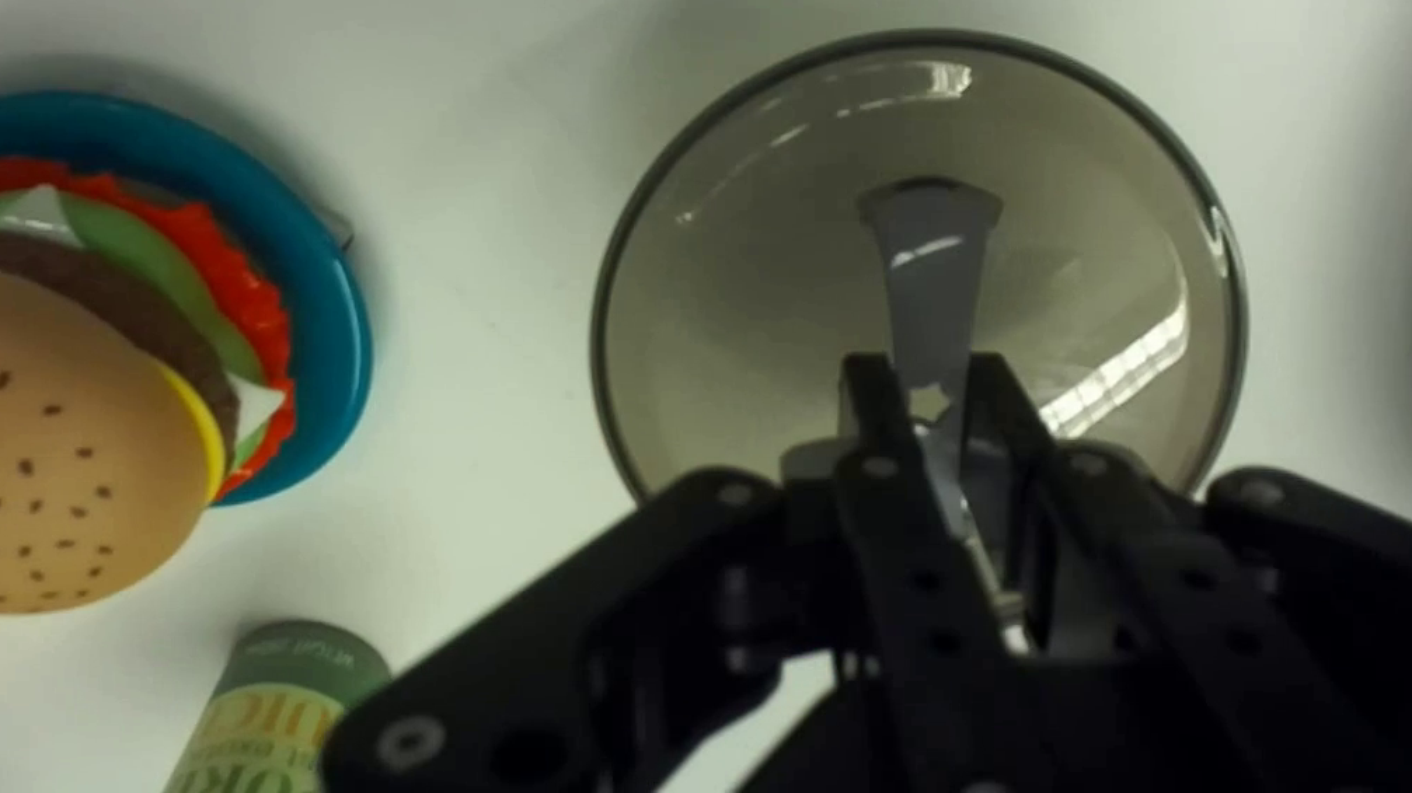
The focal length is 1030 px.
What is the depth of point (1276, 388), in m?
0.243
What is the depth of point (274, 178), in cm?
20.1
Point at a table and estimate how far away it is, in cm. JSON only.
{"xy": [487, 205], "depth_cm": 21.7}
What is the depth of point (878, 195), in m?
0.165
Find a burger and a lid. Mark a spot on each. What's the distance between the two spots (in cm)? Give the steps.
Burger: at (11, 415), depth ≈ 16.2 cm
Lid: at (837, 268), depth ≈ 17.1 cm
Offset in the image plane ≈ 13.3 cm
Depth offset = 17.1 - 16.2 = 0.9 cm
Total distance = √(offset in the image plane² + depth offset²) = √(13.3² + 0.9²) = 13.3 cm
